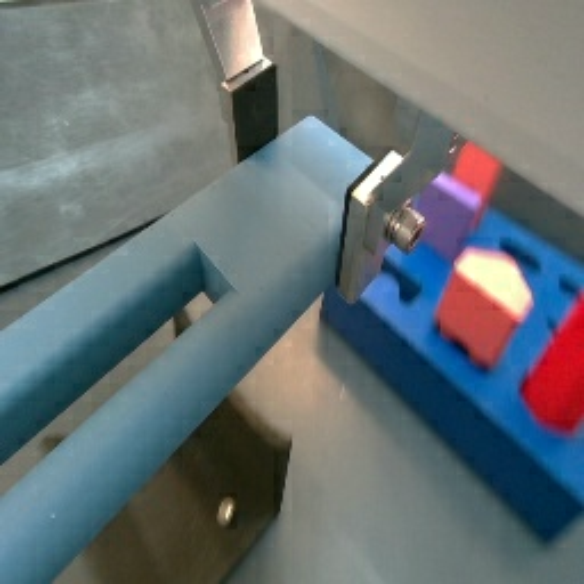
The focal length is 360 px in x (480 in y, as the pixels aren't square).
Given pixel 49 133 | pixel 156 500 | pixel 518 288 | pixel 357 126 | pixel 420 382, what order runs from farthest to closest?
pixel 357 126 > pixel 49 133 > pixel 420 382 > pixel 518 288 > pixel 156 500

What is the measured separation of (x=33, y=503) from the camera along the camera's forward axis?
7.8cm

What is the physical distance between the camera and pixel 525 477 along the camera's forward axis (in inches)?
10.08

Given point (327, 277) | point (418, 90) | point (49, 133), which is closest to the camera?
point (418, 90)

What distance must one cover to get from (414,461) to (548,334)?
15.5cm

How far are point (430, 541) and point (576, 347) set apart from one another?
141mm

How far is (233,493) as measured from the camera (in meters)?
0.250

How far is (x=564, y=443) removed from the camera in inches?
9.93

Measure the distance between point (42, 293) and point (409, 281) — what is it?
0.359 m

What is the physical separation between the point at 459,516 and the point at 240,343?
246 millimetres

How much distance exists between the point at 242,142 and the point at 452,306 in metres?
0.214

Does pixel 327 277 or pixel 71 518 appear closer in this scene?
pixel 71 518

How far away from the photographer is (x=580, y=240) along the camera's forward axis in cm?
42.3

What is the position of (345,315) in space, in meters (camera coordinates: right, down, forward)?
(0.056, 0.017, 0.333)

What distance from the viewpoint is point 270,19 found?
556 millimetres

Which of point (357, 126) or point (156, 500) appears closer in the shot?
point (156, 500)

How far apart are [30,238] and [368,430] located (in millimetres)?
354

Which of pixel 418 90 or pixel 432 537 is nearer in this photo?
pixel 418 90

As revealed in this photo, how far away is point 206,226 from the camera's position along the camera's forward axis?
0.394ft

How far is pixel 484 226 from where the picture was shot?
409 mm

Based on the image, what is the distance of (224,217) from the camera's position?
122 mm

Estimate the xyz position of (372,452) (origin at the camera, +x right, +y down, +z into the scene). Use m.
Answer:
(0.071, 0.098, 0.288)

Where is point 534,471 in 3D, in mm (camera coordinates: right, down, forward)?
(176, 95, 249)
